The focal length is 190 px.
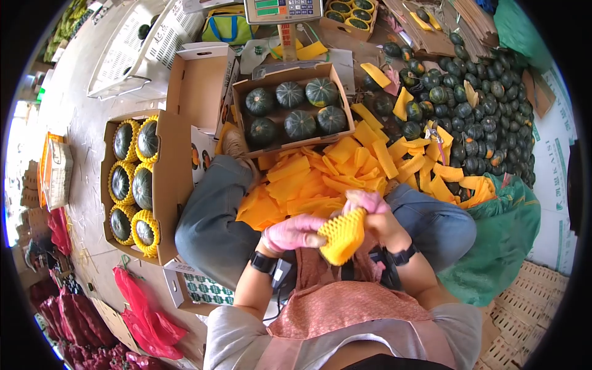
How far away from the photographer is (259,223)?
62.3 centimetres

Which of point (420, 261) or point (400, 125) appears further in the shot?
point (400, 125)

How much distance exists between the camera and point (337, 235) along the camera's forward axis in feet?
0.95

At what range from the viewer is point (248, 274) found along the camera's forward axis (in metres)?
0.35

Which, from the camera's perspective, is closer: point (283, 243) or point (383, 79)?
point (283, 243)

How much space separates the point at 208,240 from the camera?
13.30 inches

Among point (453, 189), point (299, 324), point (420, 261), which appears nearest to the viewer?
point (299, 324)

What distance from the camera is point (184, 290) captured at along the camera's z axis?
2.402ft

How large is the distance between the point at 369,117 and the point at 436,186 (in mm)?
388

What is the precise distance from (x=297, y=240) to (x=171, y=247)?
0.29m

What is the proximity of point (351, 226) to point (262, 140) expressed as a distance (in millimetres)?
392

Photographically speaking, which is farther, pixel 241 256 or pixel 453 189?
pixel 453 189

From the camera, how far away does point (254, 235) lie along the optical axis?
16.51 inches

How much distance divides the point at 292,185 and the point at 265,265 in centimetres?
29.0

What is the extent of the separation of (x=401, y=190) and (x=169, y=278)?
105.5cm

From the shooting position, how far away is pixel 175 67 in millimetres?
555

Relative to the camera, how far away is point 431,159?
62.6cm

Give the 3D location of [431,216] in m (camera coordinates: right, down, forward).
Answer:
(0.370, 0.078, 0.396)

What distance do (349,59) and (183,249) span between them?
905mm

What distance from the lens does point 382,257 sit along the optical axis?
13.65 inches

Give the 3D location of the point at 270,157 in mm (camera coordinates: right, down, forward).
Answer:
(-78, -112, 695)

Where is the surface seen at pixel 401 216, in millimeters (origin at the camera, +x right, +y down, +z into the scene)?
(355, 95, 533)

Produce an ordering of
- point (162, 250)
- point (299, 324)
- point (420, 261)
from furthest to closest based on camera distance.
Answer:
point (162, 250)
point (420, 261)
point (299, 324)
